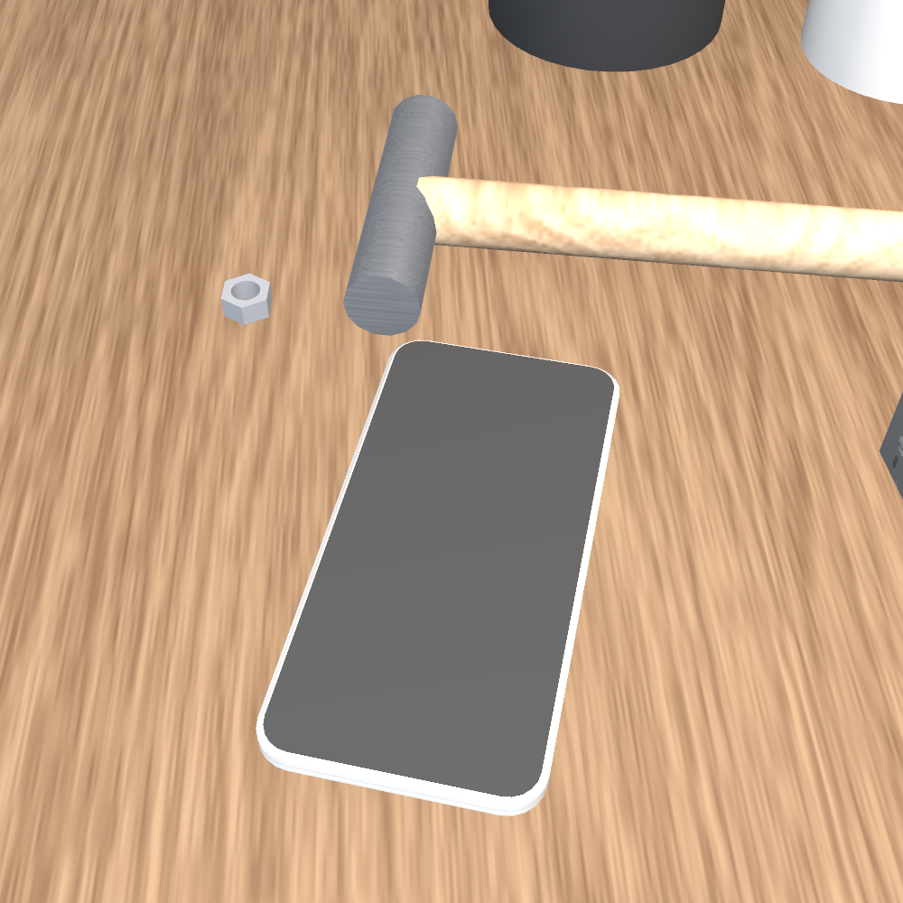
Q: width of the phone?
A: approx. 7.7 cm
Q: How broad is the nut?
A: approx. 1.8 cm
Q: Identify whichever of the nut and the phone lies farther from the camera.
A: the nut
